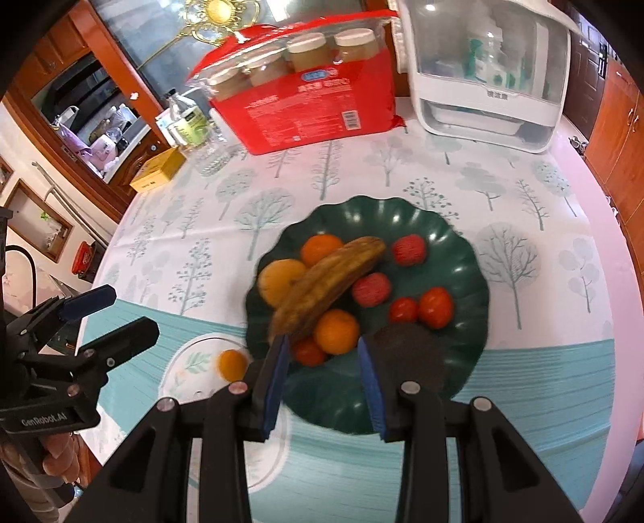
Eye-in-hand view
Measured from the camera, the browned banana at pixel <330, 278> is 194 mm away.
From the look of it, the small orange at pixel <232, 364> is 228 mm from the camera.
Measured in 3D, the distance from the small orange at pixel <232, 364> to the browned banana at pixel <330, 278> is 137 mm.
In camera coordinates, the dark avocado at pixel <406, 346> has a depth of 165 mm.
In this image, the depth of the dark green scalloped plate at pixel <455, 258> is roughly 218 mm.
